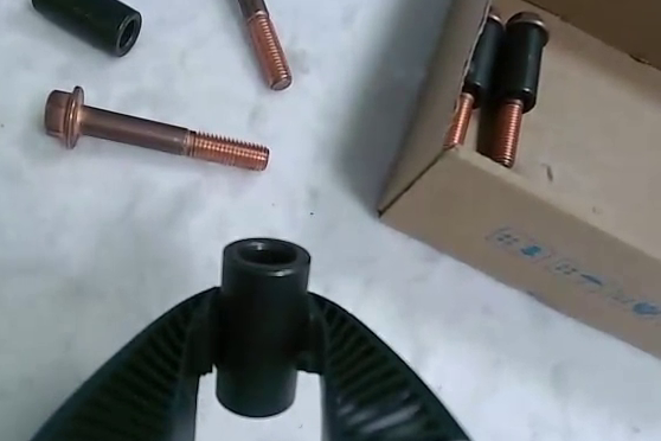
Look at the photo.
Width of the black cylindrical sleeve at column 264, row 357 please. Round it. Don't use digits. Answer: two centimetres
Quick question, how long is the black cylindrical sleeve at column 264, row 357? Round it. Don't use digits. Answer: four centimetres
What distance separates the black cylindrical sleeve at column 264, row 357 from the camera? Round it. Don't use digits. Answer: twelve centimetres
